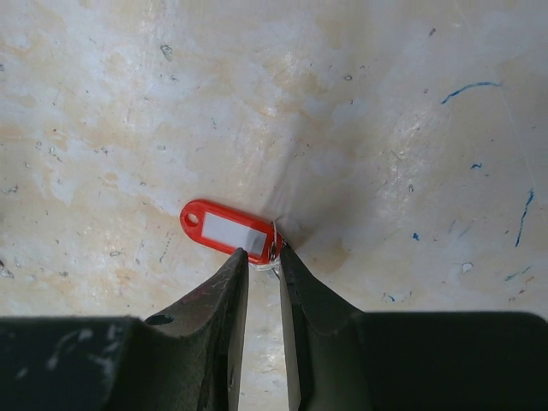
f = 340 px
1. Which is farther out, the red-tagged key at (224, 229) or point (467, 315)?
red-tagged key at (224, 229)
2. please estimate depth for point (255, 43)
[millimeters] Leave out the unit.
118
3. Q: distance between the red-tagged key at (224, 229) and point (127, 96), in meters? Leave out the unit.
0.07
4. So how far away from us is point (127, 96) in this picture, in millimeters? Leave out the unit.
137
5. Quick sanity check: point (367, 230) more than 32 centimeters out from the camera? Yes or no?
No
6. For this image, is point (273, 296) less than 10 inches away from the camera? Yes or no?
Yes
